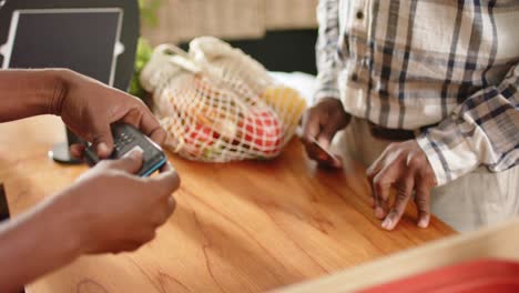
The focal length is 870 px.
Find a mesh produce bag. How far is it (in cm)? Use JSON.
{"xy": [220, 102], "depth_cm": 166.3}
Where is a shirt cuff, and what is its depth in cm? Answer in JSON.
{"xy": [447, 155], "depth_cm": 151.7}
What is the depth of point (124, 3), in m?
1.778
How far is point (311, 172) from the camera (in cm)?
166.0
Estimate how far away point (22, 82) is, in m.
1.442
